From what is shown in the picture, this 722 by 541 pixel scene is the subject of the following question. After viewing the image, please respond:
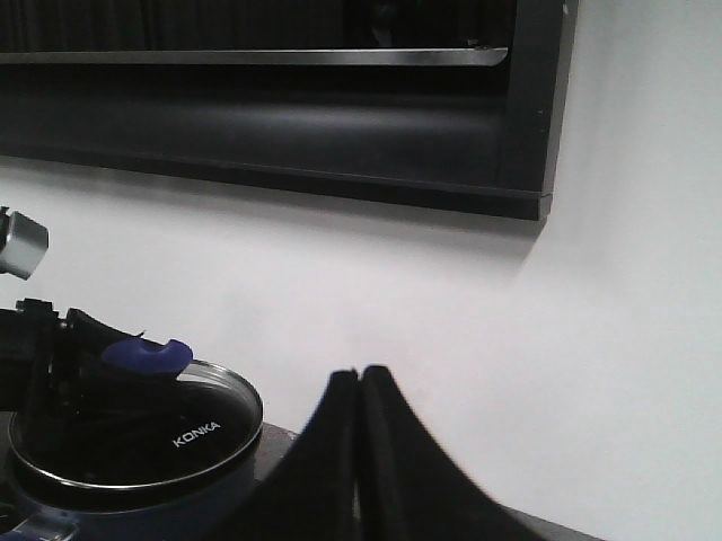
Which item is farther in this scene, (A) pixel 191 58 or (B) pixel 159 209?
(B) pixel 159 209

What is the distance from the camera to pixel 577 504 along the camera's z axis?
1.760ft

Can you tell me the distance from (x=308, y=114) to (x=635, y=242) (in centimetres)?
32.9

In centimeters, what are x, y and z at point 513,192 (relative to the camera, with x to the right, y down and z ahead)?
(11.8, -5.3, 44.0)

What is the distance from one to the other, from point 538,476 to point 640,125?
342 mm

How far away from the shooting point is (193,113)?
628 millimetres

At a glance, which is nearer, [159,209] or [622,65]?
[622,65]

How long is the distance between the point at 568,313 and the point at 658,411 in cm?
11.1

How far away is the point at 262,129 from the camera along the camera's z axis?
1.912 ft

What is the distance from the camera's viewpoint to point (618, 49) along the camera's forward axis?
450 mm

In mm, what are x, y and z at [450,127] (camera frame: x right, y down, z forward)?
(77, -118, 497)

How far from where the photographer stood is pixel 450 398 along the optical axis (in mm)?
581

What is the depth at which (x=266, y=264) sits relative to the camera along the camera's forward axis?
0.663 metres

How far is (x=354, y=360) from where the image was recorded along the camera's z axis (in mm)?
628

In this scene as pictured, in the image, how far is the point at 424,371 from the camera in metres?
0.589

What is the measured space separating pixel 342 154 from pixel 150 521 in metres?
0.344

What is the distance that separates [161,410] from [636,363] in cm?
39.5

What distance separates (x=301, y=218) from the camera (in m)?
0.629

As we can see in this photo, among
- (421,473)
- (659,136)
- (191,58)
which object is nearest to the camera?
(421,473)

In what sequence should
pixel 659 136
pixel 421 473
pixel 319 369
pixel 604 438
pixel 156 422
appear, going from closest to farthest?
1. pixel 421 473
2. pixel 156 422
3. pixel 659 136
4. pixel 604 438
5. pixel 319 369

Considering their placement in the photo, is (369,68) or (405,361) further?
(405,361)

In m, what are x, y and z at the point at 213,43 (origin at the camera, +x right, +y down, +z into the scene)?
(-0.166, -0.236, 0.610)

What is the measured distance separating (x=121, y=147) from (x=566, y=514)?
2.092 ft
